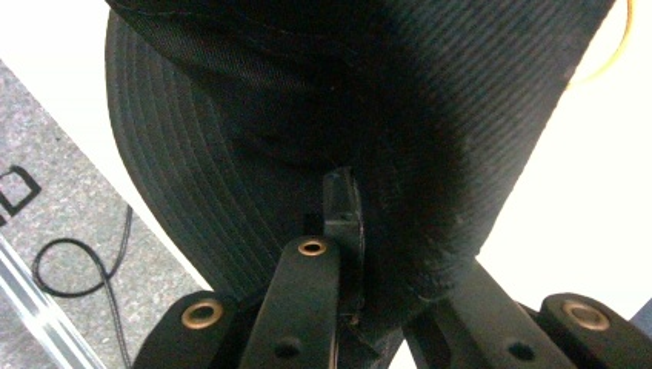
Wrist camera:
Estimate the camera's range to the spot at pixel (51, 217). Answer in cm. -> 91.8 cm
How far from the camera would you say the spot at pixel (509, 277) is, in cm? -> 28.5 cm
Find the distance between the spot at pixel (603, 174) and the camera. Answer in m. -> 0.291 m
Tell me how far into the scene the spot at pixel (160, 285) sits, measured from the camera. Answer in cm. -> 90.5 cm
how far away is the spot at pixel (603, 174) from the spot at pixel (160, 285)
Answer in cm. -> 96.9 cm
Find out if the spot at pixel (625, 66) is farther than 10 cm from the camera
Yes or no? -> yes
